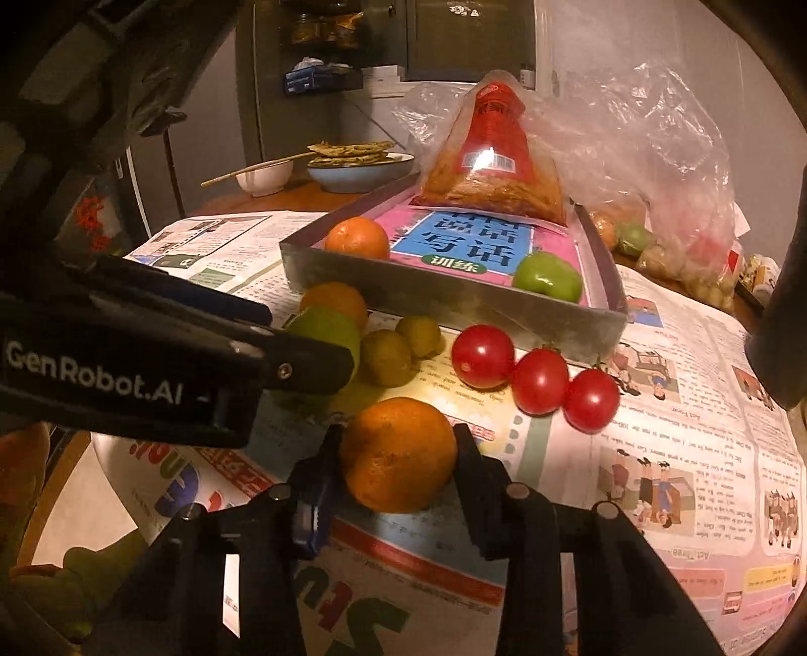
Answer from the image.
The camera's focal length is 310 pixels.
For the green fruit at pixel column 542, row 272 to have a larger x coordinate than the orange at pixel column 399, row 445, which way must the x-axis increase across the image: right or left?
a: right b: left
a
If the green fruit at pixel column 542, row 272 and the orange at pixel column 399, row 445 were swept leftward together in the camera's view, which of the orange at pixel column 399, row 445 or the green fruit at pixel column 542, row 272 would be at the back, liable to be bumped from behind?
a: the green fruit b: the orange
a
If someone said the green fruit at pixel column 542, row 272 is farther from the camera than the orange at pixel column 399, row 445, would they be right or wrong?
a: wrong b: right
b
Scanning the photo from top to bottom, do you reach the orange at pixel column 399, row 445 before the green fruit at pixel column 542, row 272?
a: no b: yes
a
Advising a photographer using on-camera flash on two matching objects: which risks being underexposed, the orange at pixel column 399, row 445 or the green fruit at pixel column 542, row 272?
a: the orange b: the green fruit
b
